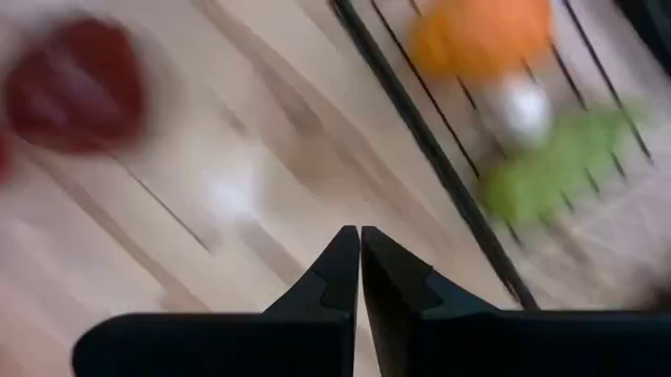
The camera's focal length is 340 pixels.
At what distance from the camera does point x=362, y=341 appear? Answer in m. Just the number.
0.272
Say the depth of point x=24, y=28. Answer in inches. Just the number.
9.4
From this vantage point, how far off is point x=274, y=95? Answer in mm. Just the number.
252
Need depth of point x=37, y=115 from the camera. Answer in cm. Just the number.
17.6
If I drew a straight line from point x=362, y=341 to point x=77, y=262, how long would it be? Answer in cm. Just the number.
22.7
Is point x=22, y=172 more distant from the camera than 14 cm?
yep
